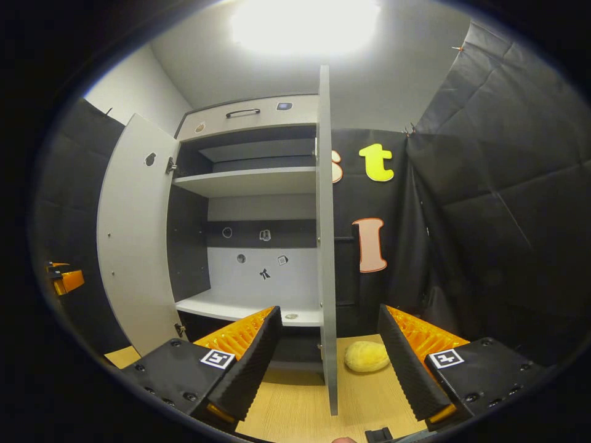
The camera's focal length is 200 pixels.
1. Range to point (442, 127)?
58.3 cm
2. Roughly how far is point (306, 286) from point (413, 139) in the actual scene?
110.5 cm
3. How far into the scene is point (413, 139), counting from the camera?
95.8 cm
